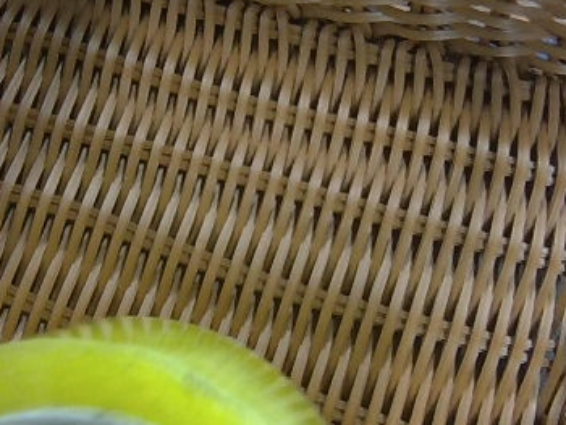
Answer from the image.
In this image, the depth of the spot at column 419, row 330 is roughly 19.4 centimeters.
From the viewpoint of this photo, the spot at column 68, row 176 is 20.3 centimeters away.
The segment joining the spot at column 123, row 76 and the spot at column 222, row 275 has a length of 6.1 centimeters.
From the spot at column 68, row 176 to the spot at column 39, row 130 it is 1.5 centimeters.
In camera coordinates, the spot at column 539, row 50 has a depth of 19.5 centimeters.
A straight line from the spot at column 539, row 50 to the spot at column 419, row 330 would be 7.9 centimeters long.
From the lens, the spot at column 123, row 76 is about 20.4 centimeters away.
